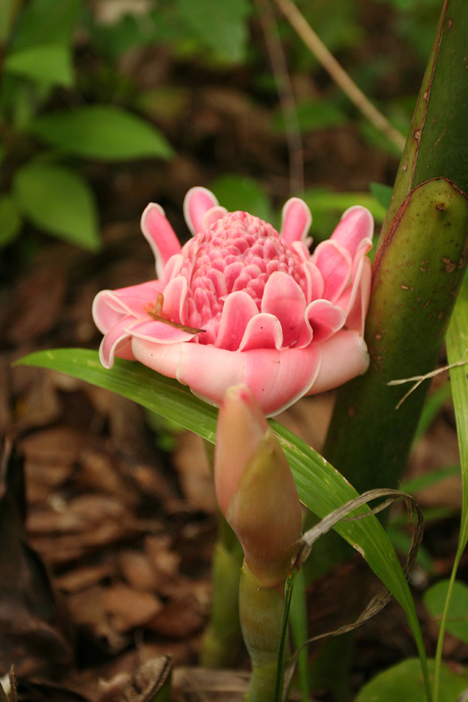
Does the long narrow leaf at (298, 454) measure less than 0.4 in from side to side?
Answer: no
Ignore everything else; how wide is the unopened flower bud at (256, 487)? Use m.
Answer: 0.027 m or so.
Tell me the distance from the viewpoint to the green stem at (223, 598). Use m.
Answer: Close to 0.411 m.
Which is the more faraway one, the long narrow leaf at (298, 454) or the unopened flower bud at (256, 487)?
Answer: The long narrow leaf, by depth.
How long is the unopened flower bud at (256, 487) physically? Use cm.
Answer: Around 7.0 cm, longest side.
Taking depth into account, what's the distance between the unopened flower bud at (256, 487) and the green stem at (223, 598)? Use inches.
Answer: My estimate is 6.1 in.
